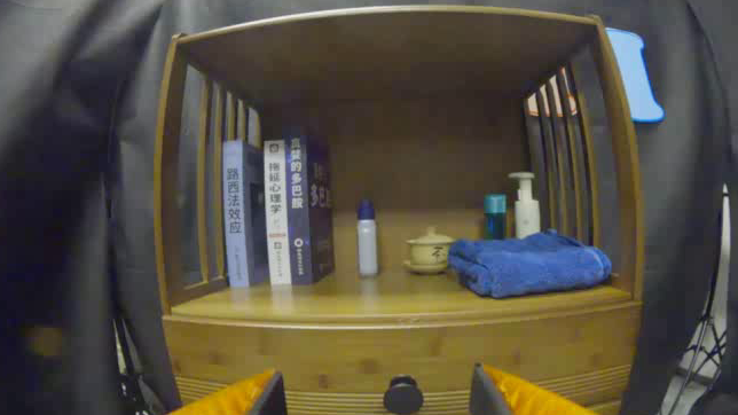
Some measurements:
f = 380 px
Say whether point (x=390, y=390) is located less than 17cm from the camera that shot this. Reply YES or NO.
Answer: NO
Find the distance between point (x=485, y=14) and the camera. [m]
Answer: The camera is 0.36m from point (x=485, y=14).
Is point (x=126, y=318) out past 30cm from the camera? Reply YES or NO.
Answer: YES
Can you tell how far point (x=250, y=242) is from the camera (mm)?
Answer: Roughly 538mm.
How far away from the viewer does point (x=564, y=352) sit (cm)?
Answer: Close to 32cm.
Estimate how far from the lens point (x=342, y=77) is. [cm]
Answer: About 56cm.
